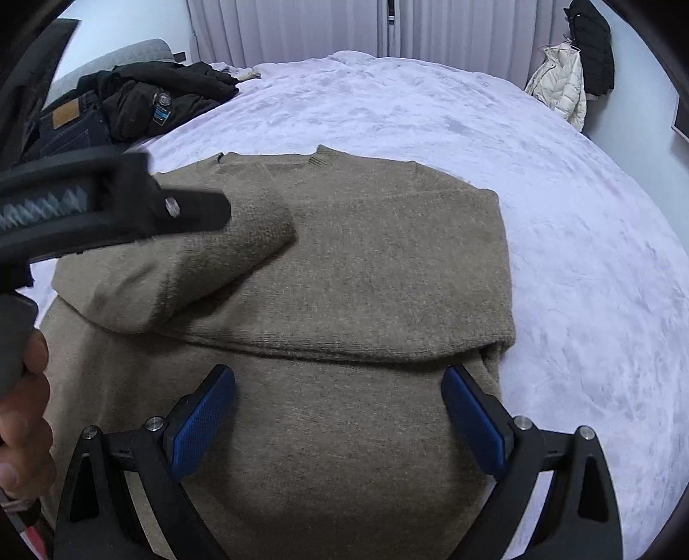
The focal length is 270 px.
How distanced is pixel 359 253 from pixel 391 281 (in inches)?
1.23

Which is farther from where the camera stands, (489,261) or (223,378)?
(489,261)

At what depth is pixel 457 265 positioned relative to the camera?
15.5 centimetres

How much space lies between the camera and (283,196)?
0.22 metres

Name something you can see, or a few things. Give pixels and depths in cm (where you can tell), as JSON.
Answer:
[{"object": "brown knitted sweater", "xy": [344, 267], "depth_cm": 16.7}, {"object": "cream jacket", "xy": [560, 86]}]

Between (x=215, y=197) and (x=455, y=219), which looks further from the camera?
(x=455, y=219)

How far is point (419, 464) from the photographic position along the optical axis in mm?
93

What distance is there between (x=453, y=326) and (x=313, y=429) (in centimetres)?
8.4

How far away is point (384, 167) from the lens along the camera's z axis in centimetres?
23.3

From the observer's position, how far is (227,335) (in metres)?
0.14

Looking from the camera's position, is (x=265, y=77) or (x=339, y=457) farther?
(x=265, y=77)

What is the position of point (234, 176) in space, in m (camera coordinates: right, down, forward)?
(-0.114, -0.130, 0.256)

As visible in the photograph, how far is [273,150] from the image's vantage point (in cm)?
28.9

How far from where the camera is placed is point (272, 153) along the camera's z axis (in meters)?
0.28

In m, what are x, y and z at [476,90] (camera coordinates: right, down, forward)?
(0.368, -0.541, 0.475)

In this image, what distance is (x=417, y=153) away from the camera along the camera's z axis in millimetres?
256

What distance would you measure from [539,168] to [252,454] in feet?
1.34

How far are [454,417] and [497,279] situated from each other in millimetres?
90
